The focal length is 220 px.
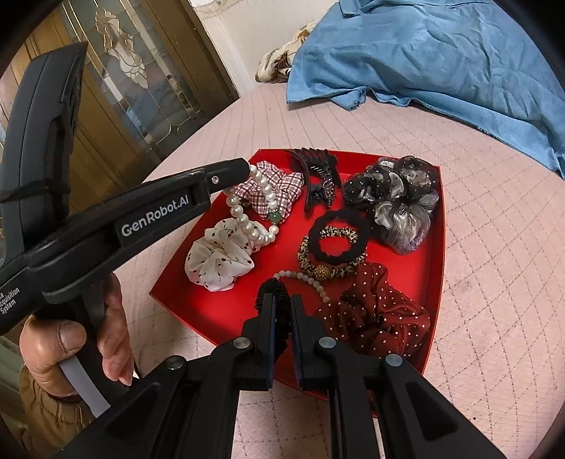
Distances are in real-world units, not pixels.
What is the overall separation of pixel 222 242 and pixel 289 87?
45.6 centimetres

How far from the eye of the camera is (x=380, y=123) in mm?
308

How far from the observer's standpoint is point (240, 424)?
0.127 metres

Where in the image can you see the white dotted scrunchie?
(219,258)

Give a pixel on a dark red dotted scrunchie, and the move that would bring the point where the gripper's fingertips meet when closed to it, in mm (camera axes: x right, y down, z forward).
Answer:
(374, 311), offset (62, 8, -2)

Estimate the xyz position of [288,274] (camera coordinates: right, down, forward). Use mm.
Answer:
(9, 27, 189)

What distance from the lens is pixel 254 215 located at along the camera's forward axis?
0.241 m

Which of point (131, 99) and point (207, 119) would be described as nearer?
point (131, 99)

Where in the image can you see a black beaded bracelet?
(274, 288)

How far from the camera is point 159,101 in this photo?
69.2 centimetres

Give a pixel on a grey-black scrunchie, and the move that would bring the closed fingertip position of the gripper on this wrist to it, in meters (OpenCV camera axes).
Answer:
(396, 198), offset (0.097, -0.075, 0.031)

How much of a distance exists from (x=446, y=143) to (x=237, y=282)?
0.358m

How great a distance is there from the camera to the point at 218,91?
2.877 feet

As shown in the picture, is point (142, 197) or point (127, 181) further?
point (127, 181)

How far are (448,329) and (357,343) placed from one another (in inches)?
3.34

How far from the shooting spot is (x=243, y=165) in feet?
0.483

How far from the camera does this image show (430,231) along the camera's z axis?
16.5 cm

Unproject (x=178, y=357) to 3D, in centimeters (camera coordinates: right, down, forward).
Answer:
(-3.7, 4.2, 6.6)

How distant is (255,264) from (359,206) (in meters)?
0.112

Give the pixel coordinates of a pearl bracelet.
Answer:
[244,220]

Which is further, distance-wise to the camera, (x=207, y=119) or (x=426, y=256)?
(x=207, y=119)

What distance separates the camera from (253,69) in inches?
33.56

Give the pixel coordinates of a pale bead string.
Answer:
(311, 279)
